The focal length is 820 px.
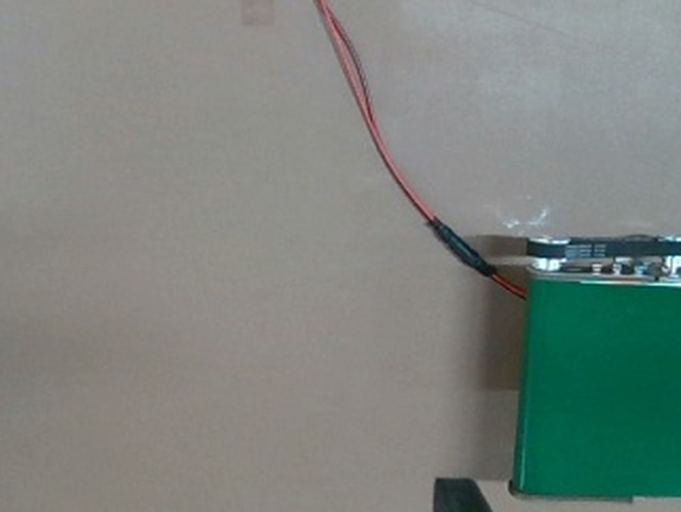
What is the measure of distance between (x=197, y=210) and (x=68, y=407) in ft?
0.583

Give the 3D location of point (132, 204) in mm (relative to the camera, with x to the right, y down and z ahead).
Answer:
(-152, -38, 584)

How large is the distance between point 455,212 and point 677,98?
18.3 centimetres

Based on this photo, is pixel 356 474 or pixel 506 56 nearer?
pixel 506 56

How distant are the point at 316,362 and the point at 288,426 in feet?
0.175

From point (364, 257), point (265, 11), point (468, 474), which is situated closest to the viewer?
point (265, 11)

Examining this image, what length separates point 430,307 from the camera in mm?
628

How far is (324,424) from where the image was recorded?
63.4 centimetres

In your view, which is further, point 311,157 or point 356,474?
point 356,474

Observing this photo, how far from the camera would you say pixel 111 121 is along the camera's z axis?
1.876 ft

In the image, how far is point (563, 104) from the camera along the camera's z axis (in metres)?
0.613

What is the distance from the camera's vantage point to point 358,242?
2.007 feet

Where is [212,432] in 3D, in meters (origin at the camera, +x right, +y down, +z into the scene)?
(-0.098, 0.133, 0.624)

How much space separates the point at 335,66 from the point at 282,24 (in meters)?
0.049

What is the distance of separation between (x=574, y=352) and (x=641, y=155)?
0.533 feet

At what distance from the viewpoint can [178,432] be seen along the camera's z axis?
2.035 feet

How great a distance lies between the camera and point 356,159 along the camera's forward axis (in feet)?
1.970

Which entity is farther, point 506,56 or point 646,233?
point 646,233

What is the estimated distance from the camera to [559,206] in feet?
2.056

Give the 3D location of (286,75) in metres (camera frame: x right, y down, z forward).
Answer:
(-0.039, -0.130, 0.583)

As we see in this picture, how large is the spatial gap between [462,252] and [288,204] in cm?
13.3

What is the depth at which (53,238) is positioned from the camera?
58.1cm

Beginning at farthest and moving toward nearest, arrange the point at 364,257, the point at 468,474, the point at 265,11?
the point at 468,474
the point at 364,257
the point at 265,11
